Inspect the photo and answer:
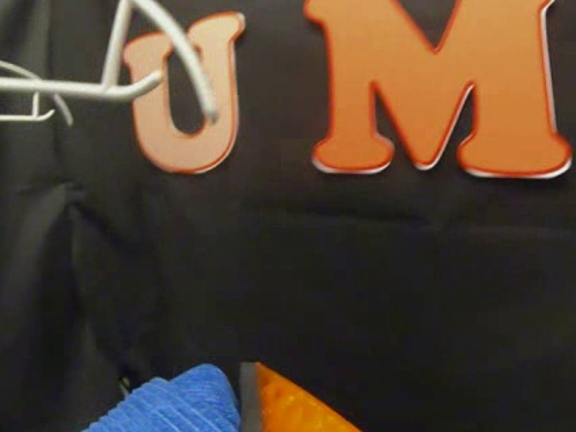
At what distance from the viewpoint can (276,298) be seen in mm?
785

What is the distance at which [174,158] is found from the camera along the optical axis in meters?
0.86

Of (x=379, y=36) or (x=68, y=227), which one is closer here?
(x=379, y=36)

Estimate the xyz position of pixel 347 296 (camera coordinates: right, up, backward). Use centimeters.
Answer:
(10.1, -15.4, -71.6)

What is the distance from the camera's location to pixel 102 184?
3.246 feet

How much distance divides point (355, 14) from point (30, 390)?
1.17 metres

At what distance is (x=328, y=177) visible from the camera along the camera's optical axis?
2.311 ft

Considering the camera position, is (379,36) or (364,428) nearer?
(379,36)

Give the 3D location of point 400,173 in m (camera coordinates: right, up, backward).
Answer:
(0.172, 0.071, -0.646)

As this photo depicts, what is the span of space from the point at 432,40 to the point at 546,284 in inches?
17.33

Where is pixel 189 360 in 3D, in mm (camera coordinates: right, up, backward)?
(-212, -377, -920)

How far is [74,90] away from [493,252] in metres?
0.59

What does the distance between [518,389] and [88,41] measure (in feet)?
4.04

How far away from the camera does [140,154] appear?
0.91 meters

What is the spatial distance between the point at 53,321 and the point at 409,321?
32.91 inches

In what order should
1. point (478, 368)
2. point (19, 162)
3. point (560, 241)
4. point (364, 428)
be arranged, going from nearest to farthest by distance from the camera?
1. point (560, 241)
2. point (478, 368)
3. point (364, 428)
4. point (19, 162)

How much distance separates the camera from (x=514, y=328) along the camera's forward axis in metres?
0.59

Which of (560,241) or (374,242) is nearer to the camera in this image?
(560,241)

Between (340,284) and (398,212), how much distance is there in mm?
170

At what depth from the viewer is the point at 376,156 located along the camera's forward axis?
657 mm

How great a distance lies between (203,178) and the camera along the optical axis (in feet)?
2.72

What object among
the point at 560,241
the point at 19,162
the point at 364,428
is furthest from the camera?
the point at 19,162

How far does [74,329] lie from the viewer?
100.0 centimetres
